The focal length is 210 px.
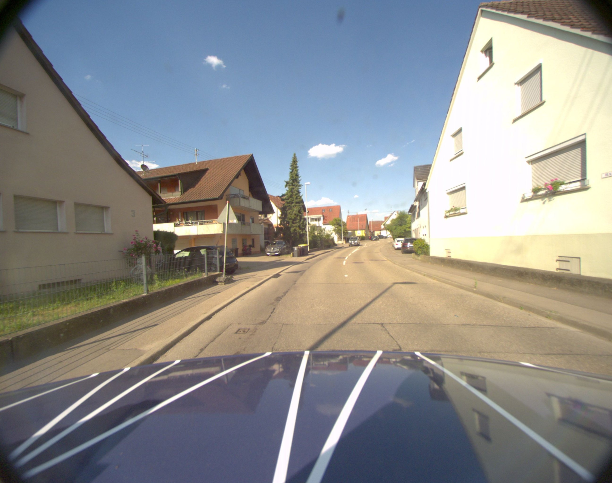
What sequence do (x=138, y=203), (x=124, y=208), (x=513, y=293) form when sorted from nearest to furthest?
(x=513, y=293) → (x=124, y=208) → (x=138, y=203)

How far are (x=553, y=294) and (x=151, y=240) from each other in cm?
1383

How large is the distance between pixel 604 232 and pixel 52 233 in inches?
572

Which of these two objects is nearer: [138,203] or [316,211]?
[138,203]

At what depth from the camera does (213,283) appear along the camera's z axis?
297 inches

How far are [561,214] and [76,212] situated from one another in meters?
14.4

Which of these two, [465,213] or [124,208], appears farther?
[465,213]

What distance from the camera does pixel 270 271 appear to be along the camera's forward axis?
12143mm

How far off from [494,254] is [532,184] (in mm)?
2527

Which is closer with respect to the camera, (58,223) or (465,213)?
(58,223)

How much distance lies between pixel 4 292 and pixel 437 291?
12.9m

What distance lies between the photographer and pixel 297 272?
38.6 feet

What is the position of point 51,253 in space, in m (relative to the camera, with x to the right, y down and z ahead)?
(-7.62, 0.29, 6.41)

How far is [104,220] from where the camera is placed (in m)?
7.88

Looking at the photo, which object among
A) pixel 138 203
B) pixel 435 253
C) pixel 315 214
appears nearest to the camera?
pixel 138 203

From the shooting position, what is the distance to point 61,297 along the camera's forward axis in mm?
5617

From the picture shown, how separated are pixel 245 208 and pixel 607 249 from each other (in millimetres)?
22261

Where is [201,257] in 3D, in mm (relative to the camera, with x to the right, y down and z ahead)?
(-3514, 442, 7129)

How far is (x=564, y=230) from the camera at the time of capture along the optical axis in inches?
219

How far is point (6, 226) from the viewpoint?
5603mm

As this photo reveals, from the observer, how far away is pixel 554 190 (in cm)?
589

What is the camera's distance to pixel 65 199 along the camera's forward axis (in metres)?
6.74

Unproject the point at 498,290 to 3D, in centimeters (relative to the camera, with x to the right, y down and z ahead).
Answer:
(643, 157, 723)
